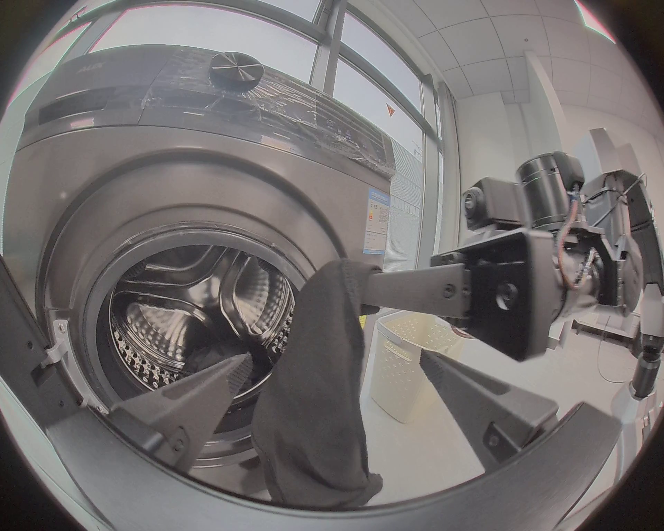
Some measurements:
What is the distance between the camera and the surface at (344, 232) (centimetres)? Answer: Close to 25.4cm.
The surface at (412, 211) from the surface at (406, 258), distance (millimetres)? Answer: It comes to 470mm.
